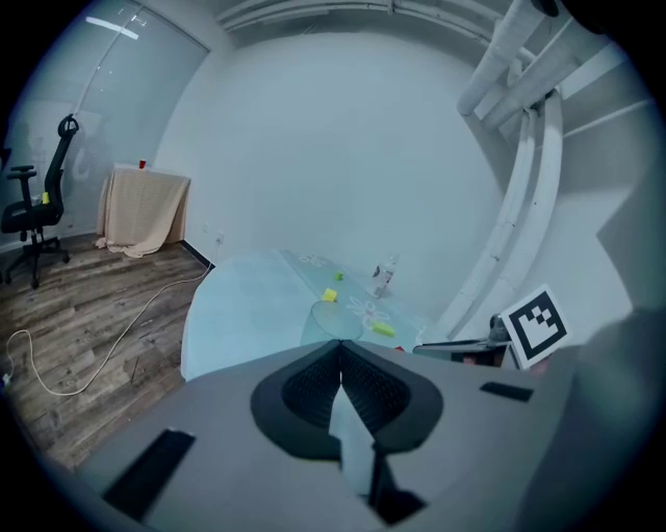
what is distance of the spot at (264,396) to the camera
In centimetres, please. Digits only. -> 4.5
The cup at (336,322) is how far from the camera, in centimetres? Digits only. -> 22.0
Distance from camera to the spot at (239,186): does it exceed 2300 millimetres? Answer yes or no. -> no
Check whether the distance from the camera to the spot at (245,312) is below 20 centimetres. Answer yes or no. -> no
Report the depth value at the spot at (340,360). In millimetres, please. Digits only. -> 97
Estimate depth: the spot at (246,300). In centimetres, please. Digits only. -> 28.5
